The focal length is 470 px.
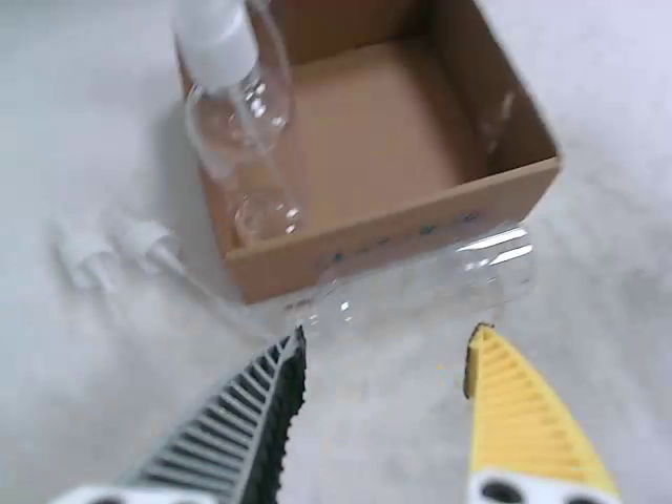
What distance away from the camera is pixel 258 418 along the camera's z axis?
0.094 m

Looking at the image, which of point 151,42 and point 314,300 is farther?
point 151,42

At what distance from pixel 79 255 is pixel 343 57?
0.692ft

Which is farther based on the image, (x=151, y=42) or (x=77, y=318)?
(x=151, y=42)

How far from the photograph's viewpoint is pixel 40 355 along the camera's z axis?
0.245m

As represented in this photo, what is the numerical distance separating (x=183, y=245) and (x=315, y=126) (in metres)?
0.112

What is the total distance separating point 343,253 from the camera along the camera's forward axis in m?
0.232

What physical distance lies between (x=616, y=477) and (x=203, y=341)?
20.2 centimetres

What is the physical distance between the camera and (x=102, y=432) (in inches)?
8.94

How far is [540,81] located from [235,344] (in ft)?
0.830

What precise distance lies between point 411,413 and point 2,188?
0.278 meters

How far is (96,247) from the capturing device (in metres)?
0.269

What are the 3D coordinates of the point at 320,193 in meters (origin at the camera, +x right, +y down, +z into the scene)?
(-0.010, -0.036, 0.280)

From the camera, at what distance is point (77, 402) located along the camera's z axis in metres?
0.233

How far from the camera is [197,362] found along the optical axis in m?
0.240

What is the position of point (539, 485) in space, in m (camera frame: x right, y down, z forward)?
(0.031, 0.036, 0.074)

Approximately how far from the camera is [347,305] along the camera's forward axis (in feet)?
0.817

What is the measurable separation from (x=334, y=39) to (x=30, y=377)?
10.48 inches

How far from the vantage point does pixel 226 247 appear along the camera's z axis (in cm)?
21.5

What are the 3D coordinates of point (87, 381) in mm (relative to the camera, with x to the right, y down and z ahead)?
(-125, 64, 238)
